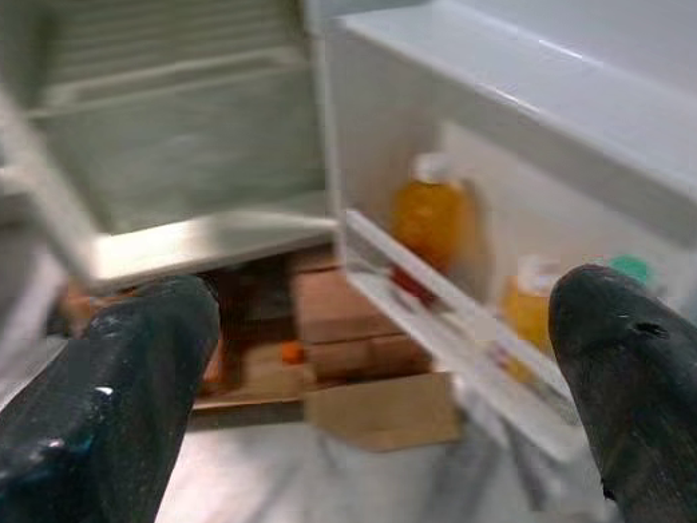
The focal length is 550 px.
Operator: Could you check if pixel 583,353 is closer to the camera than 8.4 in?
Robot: yes
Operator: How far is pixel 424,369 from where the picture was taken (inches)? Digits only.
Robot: 34.0
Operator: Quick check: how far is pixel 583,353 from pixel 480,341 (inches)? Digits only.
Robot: 18.0
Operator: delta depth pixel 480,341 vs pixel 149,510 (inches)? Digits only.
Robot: 18.0
